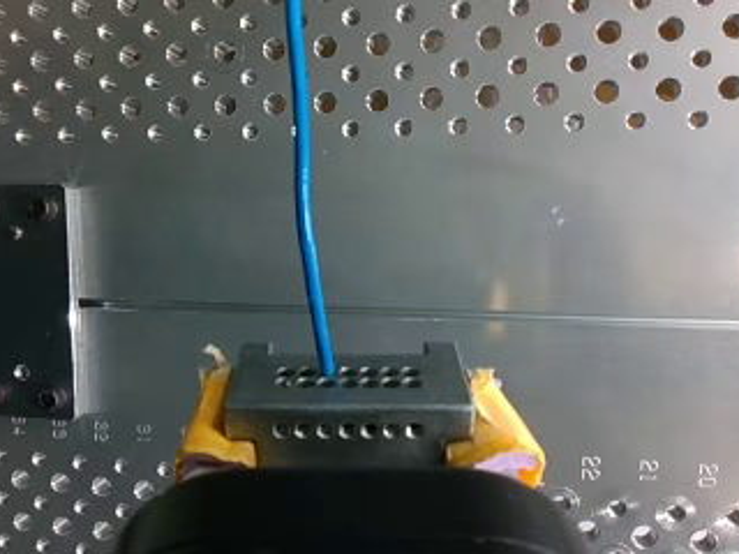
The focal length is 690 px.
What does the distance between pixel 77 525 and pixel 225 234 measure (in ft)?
0.482

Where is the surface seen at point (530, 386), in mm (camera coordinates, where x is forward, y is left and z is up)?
(262, -60, -41)

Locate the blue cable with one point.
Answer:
(305, 231)

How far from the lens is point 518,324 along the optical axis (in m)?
0.260

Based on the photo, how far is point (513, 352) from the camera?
0.262 meters

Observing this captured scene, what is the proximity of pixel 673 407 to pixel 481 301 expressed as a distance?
7.7 centimetres

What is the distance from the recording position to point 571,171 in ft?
0.830

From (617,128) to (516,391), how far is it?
3.97 inches

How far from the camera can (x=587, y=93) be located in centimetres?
25.0

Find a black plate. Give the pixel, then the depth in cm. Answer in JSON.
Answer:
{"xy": [21, 301], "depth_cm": 29.0}

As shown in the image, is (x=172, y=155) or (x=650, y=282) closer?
(x=650, y=282)

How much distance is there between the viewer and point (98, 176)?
28.4 centimetres

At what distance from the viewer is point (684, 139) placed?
0.246 meters

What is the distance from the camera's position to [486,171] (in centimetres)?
25.8

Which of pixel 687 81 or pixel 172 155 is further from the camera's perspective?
pixel 172 155

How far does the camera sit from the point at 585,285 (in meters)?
0.255

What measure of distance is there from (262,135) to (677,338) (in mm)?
170

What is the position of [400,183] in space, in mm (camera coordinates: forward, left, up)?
(263, -12, 35)

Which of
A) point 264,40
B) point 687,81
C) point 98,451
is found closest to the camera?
point 687,81
